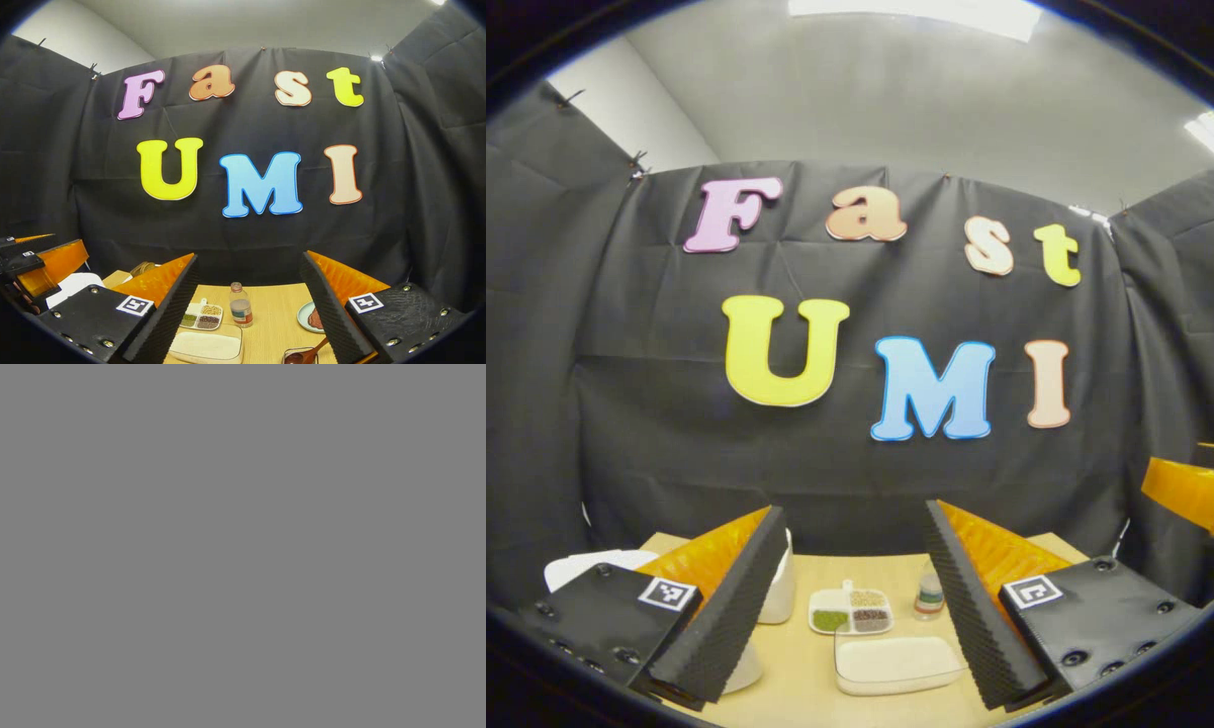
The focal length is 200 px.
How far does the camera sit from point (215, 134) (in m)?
0.907

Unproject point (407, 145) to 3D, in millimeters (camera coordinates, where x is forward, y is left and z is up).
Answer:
(803, -900, 219)

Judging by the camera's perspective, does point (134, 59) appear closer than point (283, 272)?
No

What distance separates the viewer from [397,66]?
2.511 feet

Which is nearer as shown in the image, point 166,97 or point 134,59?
point 166,97

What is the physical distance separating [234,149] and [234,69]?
528mm

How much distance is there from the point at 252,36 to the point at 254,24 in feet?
0.635

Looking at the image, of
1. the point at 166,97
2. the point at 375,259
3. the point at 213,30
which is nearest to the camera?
the point at 375,259

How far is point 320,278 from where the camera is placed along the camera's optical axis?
0.100 m

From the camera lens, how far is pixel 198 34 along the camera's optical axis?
5.169 ft

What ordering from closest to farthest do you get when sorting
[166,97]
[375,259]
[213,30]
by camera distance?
[375,259]
[166,97]
[213,30]

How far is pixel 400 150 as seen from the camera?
80.9 centimetres

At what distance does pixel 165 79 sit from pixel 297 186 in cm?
97.0

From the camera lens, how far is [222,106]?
91.2 centimetres

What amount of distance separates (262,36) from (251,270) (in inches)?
92.90

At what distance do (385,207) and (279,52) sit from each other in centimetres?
116.7

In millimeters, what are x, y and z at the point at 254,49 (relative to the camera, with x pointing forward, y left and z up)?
(949, -59, 909)

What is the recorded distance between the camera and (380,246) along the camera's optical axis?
2.570ft

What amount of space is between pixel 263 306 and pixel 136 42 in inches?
117.04

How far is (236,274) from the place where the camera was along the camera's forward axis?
867mm

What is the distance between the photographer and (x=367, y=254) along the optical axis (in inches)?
31.37

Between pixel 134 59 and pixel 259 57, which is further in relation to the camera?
pixel 134 59

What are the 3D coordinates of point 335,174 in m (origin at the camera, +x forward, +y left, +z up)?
(0.863, -0.428, 0.034)
